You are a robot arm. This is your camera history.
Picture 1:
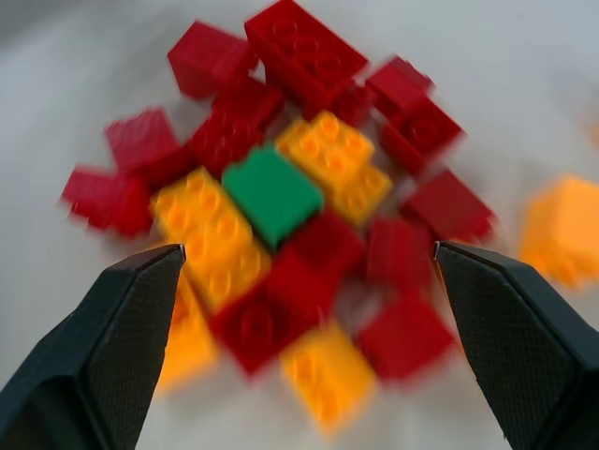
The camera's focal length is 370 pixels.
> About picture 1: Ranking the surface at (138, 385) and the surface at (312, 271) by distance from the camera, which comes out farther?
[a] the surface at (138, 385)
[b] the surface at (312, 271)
[b] the surface at (312, 271)
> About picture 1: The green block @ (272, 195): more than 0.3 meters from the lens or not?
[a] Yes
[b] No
[b] No
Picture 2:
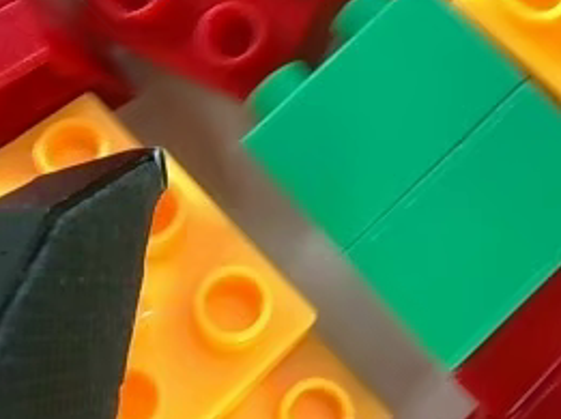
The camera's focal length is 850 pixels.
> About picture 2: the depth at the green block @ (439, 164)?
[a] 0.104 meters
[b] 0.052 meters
[a] 0.104 meters
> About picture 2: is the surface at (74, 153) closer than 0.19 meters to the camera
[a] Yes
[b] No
[a] Yes
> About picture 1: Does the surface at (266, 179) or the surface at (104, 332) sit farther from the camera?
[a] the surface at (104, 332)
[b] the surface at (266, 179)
[b] the surface at (266, 179)
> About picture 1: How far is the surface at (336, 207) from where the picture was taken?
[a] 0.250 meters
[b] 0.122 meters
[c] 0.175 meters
[c] 0.175 meters
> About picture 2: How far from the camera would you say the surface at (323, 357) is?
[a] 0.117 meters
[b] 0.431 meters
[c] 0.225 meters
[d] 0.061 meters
[a] 0.117 meters
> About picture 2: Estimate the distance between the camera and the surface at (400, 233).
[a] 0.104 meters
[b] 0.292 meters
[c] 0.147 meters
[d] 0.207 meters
[a] 0.104 meters
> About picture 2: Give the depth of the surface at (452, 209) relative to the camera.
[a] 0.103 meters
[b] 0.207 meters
[a] 0.103 meters
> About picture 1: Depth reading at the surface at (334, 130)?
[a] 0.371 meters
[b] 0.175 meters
[b] 0.175 meters
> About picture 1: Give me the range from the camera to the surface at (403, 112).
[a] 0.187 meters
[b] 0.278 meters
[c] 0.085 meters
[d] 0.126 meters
[a] 0.187 meters
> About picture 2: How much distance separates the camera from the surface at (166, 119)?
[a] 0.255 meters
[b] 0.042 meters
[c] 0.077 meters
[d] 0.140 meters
[d] 0.140 meters
